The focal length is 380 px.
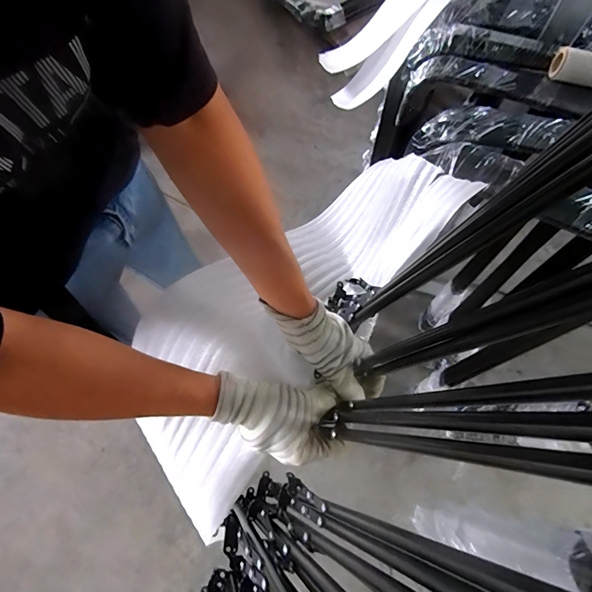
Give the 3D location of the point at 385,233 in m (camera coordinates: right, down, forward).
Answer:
(0.117, -0.081, 0.493)

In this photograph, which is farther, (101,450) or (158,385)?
(101,450)

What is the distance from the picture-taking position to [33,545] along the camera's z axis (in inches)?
40.65

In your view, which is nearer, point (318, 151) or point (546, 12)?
point (546, 12)

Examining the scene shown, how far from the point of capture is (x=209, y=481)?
18.24 inches

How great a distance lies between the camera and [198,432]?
44.9 cm

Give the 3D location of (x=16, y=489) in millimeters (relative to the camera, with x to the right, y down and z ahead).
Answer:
(-797, 550, 1078)

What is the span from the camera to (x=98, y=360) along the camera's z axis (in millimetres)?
304

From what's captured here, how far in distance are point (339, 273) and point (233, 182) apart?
8.92 inches

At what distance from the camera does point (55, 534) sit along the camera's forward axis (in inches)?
40.84

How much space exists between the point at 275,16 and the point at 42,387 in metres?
2.02

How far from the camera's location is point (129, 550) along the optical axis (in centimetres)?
103.7

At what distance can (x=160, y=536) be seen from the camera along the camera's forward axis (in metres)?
1.05

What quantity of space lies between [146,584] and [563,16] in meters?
1.49

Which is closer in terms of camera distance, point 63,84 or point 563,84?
point 63,84

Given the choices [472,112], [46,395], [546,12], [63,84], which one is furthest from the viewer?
[546,12]

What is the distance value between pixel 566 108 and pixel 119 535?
4.491 ft

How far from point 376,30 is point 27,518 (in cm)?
150.1

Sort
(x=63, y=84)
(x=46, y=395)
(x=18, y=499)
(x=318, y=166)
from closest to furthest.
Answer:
(x=63, y=84), (x=46, y=395), (x=18, y=499), (x=318, y=166)

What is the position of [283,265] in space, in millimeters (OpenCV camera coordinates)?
(-12, -27, 344)

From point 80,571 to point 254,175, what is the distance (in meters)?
1.21

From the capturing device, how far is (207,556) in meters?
1.03

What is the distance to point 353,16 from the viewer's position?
1601mm
